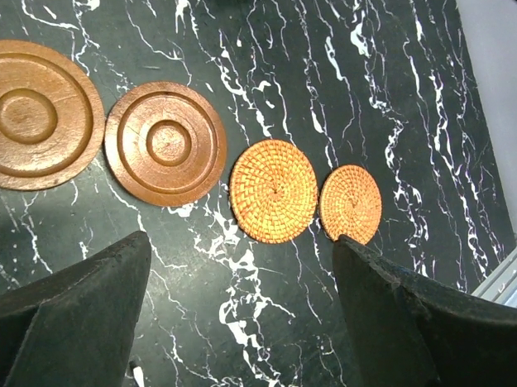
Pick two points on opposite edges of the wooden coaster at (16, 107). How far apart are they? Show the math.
Real span ≈ 10.7 cm
Opposite edges: (16, 40), (16, 188)
Span in pixels = 188 - 40 = 148 px
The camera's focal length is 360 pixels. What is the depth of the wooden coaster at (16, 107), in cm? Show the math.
Depth = focal length * real span / span in pixels = 360 * 10.7 / 148 = 26.0 cm
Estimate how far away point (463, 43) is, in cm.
55.4
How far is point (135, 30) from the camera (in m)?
0.308
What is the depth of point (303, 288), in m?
0.392
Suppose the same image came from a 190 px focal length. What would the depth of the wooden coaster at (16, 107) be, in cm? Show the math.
Depth = focal length * real span / span in pixels = 190 * 10.7 / 148 = 13.7 cm
